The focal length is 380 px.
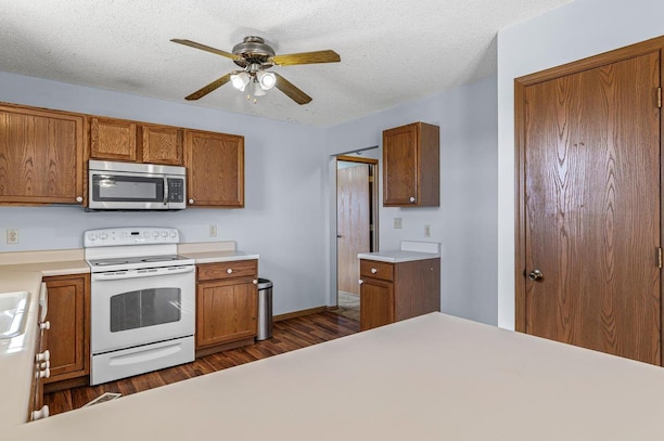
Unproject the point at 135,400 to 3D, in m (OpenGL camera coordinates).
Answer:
(-0.35, -0.32, -0.67)

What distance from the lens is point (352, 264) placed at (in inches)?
231

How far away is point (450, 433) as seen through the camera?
1.87 feet

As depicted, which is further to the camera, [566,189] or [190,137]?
[190,137]

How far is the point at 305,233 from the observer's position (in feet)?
15.1

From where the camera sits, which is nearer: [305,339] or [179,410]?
[179,410]

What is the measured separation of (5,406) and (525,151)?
2.40m

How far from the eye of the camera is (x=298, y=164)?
180 inches

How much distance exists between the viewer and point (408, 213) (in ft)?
12.3

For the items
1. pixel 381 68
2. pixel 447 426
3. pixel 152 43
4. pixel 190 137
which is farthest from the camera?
pixel 190 137

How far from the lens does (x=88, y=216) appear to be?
10.4ft

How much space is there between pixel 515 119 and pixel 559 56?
0.38 metres

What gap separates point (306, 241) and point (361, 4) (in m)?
3.02

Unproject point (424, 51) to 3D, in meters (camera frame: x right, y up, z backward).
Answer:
(0.63, 1.15, -2.55)

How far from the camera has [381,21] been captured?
214 cm

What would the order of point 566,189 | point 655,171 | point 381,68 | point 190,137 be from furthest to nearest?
point 190,137, point 381,68, point 566,189, point 655,171

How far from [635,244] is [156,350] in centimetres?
319

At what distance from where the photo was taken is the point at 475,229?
315cm

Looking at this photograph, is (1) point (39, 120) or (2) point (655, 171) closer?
(2) point (655, 171)

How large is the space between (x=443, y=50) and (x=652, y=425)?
8.00 ft

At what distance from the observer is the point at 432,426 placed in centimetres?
59

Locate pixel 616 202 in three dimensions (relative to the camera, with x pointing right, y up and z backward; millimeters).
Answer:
(1386, 90, -1837)

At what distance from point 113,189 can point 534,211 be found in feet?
9.85
